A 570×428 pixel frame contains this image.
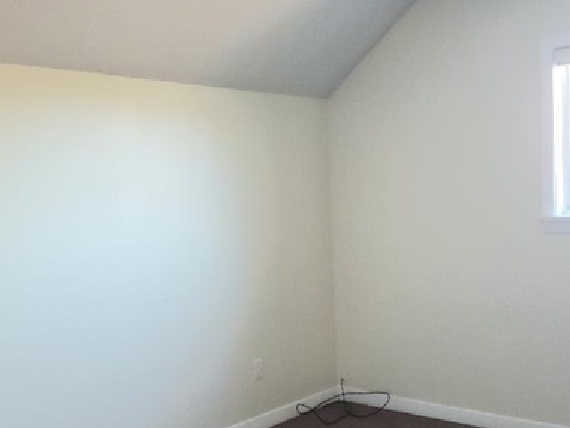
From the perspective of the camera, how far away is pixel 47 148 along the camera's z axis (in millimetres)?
3118

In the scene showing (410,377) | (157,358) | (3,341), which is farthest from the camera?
(410,377)

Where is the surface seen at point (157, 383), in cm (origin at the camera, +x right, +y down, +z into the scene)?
(-63, 84, 353)

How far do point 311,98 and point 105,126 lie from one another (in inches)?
58.6

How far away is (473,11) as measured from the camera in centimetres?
380

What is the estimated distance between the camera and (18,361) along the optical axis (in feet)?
9.86

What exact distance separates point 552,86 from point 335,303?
188cm

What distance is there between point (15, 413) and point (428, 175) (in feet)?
8.01

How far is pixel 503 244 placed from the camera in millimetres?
3754

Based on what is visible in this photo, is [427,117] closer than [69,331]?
No

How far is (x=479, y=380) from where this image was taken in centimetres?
390

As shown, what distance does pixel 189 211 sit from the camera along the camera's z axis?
12.2ft

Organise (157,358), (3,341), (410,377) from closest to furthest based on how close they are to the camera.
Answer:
(3,341), (157,358), (410,377)

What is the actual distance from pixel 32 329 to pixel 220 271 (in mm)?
1104

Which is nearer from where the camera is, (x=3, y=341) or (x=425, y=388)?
(x=3, y=341)

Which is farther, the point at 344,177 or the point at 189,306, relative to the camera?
the point at 344,177

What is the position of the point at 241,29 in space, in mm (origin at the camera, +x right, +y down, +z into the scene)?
(-209, -899, 3506)

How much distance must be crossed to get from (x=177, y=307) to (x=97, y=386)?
57cm

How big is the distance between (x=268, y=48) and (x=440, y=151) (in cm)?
111

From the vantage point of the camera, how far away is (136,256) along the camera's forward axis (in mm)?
3463

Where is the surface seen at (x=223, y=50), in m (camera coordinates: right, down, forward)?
(-0.30, -0.82, 3.59)

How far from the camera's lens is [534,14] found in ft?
11.8

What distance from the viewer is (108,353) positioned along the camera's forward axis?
10.9ft
